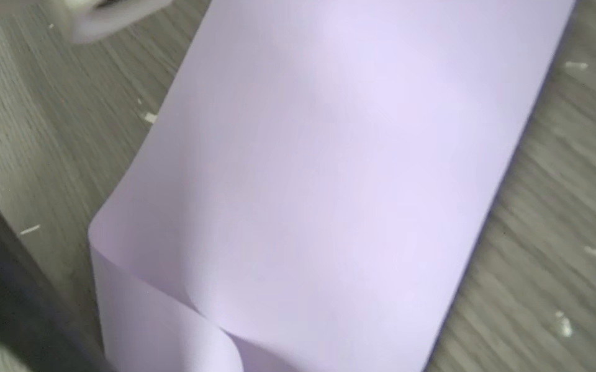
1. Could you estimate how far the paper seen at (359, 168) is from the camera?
Approximately 10.7 centimeters.
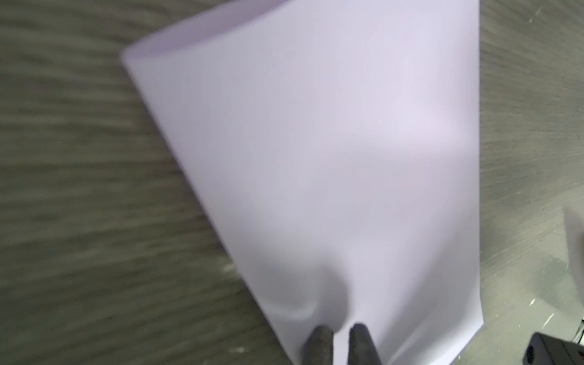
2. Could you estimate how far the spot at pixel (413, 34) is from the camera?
Approximately 7.3 centimeters.
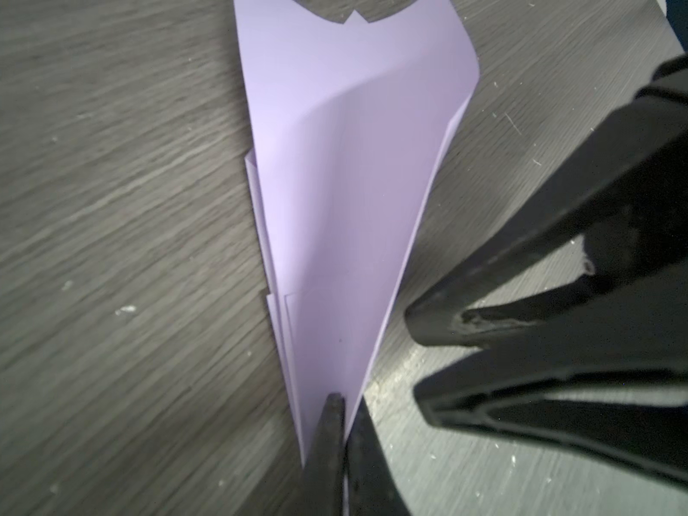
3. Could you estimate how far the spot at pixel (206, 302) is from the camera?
Approximately 8.9 centimeters.
